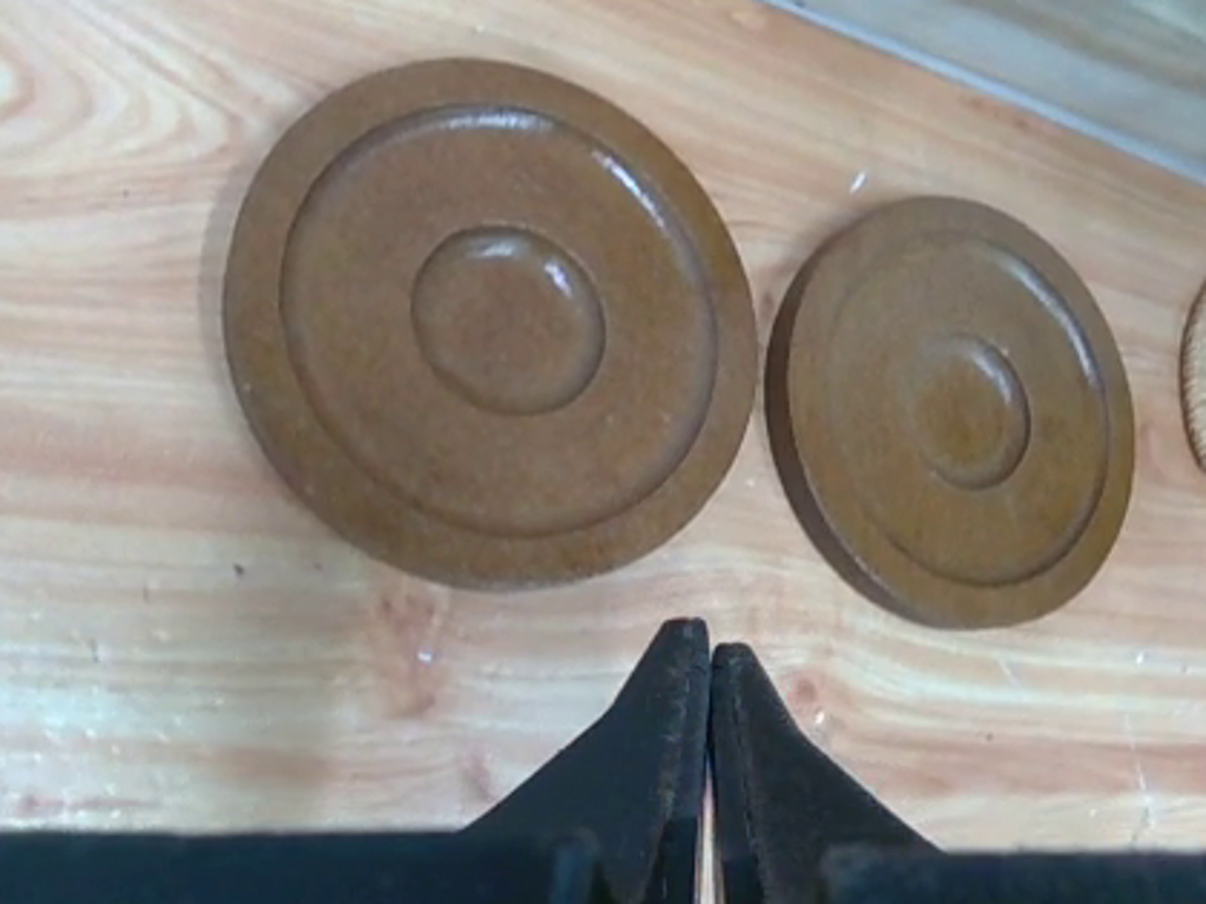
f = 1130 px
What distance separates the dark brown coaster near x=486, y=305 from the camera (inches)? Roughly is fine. 9 inches
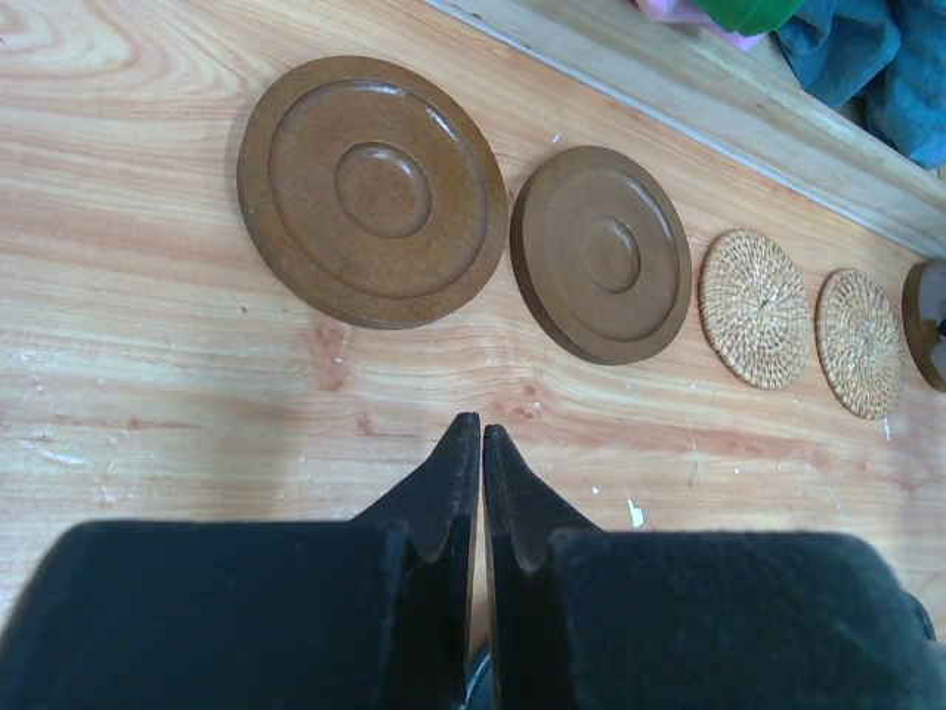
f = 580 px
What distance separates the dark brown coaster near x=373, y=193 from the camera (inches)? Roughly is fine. 9 inches
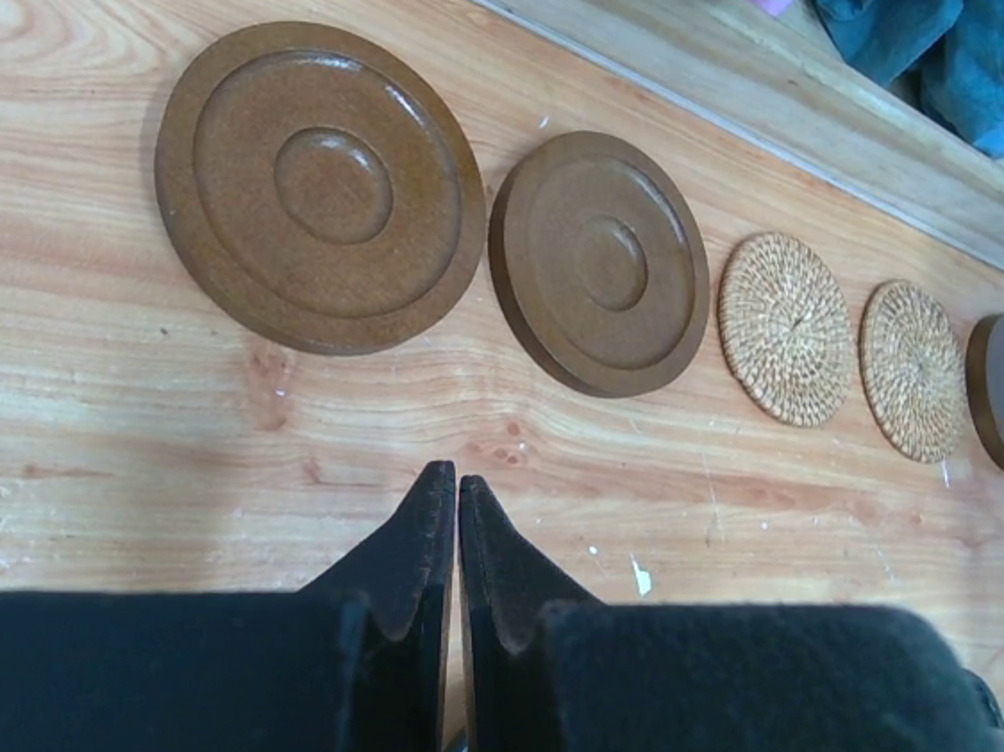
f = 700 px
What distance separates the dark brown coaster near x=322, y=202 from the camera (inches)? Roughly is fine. 9 inches
